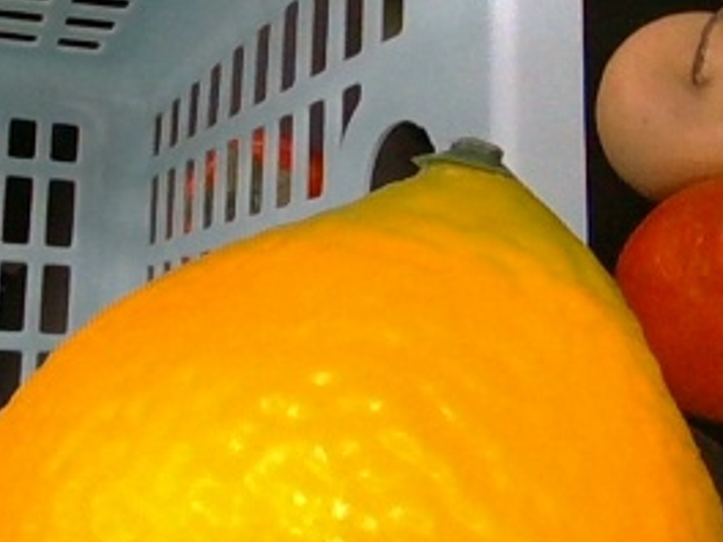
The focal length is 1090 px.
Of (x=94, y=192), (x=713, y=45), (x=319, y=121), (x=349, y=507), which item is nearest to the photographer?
(x=349, y=507)

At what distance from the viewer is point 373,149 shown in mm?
209

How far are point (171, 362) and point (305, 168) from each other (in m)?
0.165

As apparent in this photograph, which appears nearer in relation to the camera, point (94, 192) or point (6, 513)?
point (6, 513)

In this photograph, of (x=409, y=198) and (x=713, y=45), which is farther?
(x=713, y=45)

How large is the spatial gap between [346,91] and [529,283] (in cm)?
15.2

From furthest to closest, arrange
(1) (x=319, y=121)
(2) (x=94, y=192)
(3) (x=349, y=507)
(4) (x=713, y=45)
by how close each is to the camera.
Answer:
(4) (x=713, y=45) > (2) (x=94, y=192) > (1) (x=319, y=121) > (3) (x=349, y=507)

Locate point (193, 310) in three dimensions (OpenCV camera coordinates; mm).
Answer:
(-11, 3, 73)

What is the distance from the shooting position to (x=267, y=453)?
0.065 meters

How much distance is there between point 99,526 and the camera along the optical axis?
65mm

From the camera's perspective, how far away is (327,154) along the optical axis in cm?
22.5

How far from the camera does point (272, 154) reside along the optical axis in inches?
9.78

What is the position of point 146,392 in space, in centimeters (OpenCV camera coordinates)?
(-1.4, 0.8, 6.9)

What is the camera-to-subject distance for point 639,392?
77 mm

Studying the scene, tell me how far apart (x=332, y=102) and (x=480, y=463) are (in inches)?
6.57

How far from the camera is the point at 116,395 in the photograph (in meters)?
0.070

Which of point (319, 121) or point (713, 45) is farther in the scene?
point (713, 45)

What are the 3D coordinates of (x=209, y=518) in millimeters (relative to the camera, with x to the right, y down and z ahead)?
(-9, 14, 64)

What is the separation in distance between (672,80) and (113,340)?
0.429m

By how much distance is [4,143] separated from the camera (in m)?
0.331

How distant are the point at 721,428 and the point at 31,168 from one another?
292 millimetres

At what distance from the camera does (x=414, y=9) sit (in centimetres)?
20.5

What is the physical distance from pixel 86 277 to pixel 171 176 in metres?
0.049
